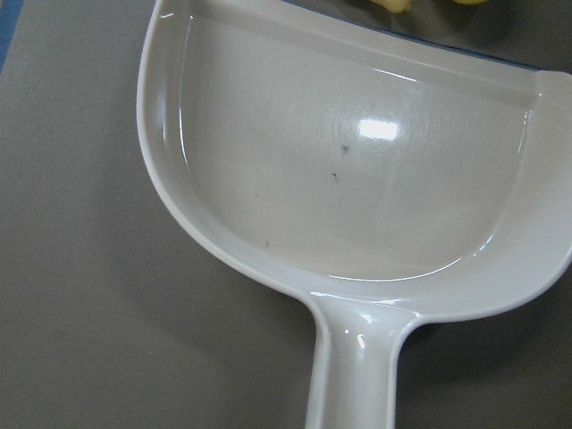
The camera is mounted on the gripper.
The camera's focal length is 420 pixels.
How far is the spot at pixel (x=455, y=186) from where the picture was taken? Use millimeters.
239 millimeters.

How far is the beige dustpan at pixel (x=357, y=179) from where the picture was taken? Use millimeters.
231 millimeters.

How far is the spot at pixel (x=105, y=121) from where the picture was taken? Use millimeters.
215 millimeters.

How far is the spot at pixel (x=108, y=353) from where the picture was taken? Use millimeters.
197 millimeters.

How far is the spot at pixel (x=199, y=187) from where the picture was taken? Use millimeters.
216 millimeters.

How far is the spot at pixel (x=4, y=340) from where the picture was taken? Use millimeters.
191 millimeters.

